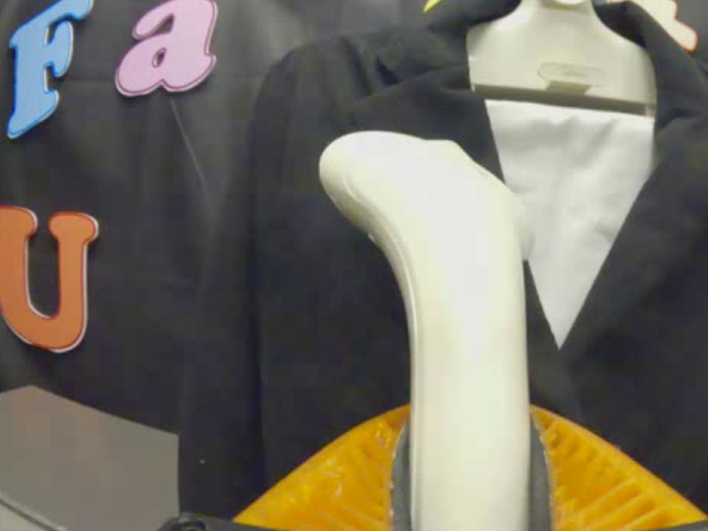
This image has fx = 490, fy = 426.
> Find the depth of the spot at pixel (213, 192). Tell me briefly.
About 0.73 m.
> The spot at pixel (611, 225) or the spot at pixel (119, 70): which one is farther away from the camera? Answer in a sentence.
The spot at pixel (119, 70), it's more distant.
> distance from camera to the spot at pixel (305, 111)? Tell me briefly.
0.27 m from the camera.
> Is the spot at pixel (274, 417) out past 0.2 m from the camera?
yes
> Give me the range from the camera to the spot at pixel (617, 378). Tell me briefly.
Around 0.23 m.
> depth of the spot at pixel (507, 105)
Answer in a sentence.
The camera is 0.26 m from the spot at pixel (507, 105).
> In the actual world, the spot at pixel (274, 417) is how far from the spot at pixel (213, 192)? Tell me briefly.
About 0.55 m, straight-line.
